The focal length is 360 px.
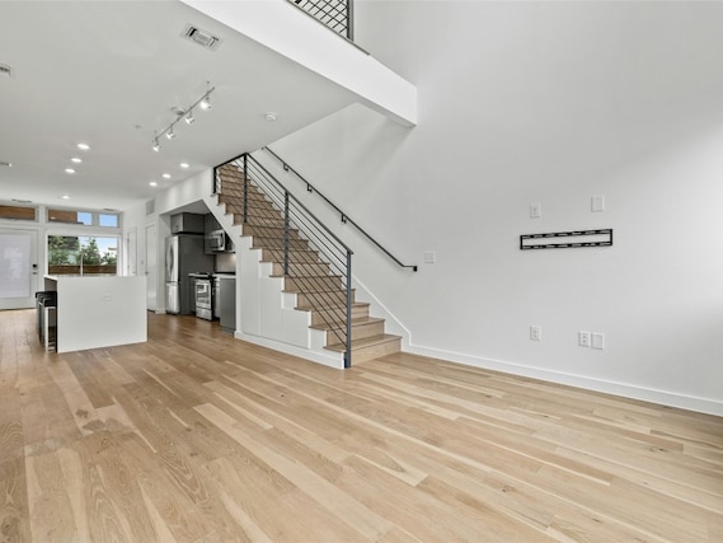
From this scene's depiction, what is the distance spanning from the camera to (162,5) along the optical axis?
220cm

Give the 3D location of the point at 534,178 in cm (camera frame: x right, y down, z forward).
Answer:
(154, -83, 323)

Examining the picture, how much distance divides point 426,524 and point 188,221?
284 inches

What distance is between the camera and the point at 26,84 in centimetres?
306

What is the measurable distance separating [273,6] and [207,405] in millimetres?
2892

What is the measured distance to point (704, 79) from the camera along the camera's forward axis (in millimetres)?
2469

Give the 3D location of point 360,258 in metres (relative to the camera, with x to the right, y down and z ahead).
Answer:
(-0.02, -0.17, 4.71)

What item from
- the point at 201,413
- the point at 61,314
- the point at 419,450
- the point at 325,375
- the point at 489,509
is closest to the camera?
the point at 489,509

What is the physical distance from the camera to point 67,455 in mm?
1851

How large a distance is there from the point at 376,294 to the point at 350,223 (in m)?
1.03

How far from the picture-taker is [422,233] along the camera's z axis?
404 cm

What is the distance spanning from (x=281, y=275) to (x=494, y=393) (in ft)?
8.88

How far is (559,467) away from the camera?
1.79 metres

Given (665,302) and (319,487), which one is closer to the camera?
(319,487)

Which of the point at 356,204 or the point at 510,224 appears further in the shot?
the point at 356,204

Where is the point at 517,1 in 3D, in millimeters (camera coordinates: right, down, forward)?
(1440, -2483, 3340)

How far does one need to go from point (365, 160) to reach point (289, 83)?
1705mm

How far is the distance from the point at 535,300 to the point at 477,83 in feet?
7.27

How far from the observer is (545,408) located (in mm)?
2538

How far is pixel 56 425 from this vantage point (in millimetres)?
2219

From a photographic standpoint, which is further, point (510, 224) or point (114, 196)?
point (114, 196)

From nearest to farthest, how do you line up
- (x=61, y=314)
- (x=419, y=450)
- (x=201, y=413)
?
(x=419, y=450) < (x=201, y=413) < (x=61, y=314)

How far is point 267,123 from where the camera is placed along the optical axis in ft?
13.3
